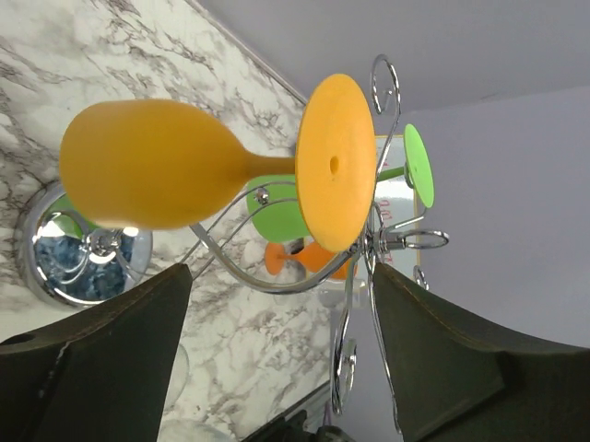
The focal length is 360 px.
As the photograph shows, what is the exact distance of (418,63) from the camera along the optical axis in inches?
29.24

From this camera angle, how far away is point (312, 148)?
13.9 cm

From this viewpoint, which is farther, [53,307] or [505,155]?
[505,155]

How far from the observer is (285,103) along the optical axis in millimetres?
808

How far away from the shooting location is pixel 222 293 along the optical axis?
0.60m

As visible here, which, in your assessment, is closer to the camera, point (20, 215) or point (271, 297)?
point (20, 215)

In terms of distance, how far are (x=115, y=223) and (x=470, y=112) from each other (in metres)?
0.94

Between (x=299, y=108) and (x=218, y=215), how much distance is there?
39.9cm

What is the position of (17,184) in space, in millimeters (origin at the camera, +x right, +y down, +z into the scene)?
(-265, -39, 337)

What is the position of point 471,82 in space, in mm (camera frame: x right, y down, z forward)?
(394, -326, 814)

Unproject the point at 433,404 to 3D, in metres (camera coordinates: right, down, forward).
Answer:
(0.032, 0.042, 0.084)

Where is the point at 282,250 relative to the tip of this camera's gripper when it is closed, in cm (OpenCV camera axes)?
(-2.6, 3.5, 61.1)

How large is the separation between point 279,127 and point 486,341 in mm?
750

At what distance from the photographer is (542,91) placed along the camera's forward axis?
2.759 ft

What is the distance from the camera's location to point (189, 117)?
0.631ft

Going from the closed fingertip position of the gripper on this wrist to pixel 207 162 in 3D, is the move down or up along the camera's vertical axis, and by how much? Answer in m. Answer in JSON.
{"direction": "up", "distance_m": 0.051}

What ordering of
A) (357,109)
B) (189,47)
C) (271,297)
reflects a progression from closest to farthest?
1. (357,109)
2. (189,47)
3. (271,297)

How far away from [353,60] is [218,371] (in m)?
0.64

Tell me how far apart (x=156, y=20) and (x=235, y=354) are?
52.8cm

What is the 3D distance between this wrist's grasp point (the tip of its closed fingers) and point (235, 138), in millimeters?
88

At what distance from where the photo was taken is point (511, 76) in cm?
78.6

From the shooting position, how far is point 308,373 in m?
0.87

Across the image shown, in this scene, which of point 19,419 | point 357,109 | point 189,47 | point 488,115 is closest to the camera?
point 19,419

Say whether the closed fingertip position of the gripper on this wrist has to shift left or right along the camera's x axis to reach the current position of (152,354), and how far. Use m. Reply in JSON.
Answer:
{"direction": "left", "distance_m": 0.037}

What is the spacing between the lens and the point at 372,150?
0.606 feet

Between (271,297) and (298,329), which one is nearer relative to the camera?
(271,297)

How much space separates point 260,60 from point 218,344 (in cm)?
54.3
